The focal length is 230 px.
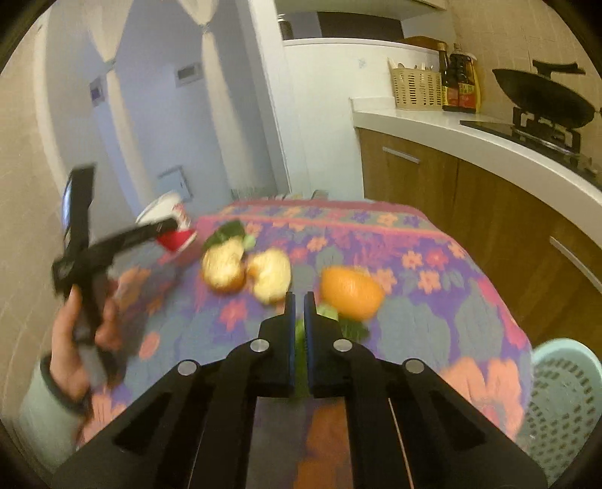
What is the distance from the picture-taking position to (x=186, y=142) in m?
1.728

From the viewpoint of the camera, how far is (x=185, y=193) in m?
1.935

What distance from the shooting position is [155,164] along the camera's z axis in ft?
5.659

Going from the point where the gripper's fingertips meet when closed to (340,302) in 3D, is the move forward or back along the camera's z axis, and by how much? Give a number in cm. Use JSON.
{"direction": "forward", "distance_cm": 5.5}

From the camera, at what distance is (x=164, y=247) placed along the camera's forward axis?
0.272 meters

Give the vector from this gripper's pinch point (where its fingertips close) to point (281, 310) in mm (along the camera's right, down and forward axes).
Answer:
(-19, 29, 95)

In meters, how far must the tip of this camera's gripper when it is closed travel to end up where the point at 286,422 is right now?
0.095

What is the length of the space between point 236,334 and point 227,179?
2.836 ft

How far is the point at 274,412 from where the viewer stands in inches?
5.54

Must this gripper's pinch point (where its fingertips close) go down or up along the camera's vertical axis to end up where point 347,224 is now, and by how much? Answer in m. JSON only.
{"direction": "up", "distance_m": 0.064}

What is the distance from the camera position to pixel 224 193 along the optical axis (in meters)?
2.098

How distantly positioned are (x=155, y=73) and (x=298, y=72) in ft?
5.799

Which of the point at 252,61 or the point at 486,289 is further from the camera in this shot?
the point at 252,61

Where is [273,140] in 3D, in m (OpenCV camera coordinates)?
(-0.089, -0.351, 0.722)

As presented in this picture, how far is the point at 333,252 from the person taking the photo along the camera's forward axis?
279 mm

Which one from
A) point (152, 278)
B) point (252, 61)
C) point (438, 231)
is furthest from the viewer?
point (252, 61)

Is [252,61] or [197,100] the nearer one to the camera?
[252,61]

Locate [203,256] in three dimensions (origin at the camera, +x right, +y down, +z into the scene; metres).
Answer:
(-0.123, 0.015, 0.279)

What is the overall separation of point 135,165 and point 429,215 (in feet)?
3.668

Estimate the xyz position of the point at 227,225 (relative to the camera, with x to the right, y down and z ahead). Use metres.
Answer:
(-0.110, -0.028, 0.337)

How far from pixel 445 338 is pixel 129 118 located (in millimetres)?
1182

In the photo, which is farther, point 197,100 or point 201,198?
point 201,198

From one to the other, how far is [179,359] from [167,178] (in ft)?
6.797

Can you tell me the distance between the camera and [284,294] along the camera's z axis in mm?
227

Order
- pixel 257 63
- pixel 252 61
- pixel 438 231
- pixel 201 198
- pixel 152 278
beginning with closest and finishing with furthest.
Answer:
pixel 438 231 < pixel 152 278 < pixel 257 63 < pixel 252 61 < pixel 201 198

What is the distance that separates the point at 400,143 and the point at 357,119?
0.660 feet

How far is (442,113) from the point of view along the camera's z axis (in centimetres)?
53.3
